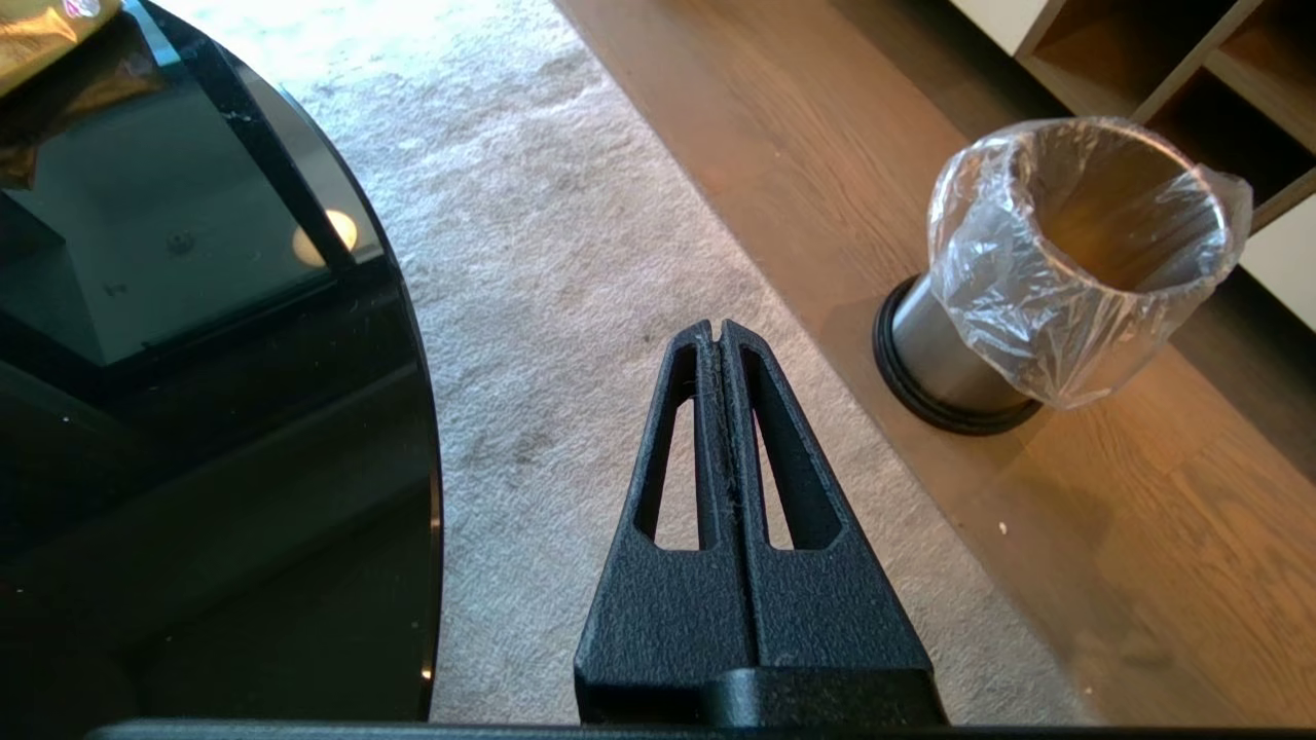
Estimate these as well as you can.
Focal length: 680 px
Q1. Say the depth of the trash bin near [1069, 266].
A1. approx. 54.7 centimeters

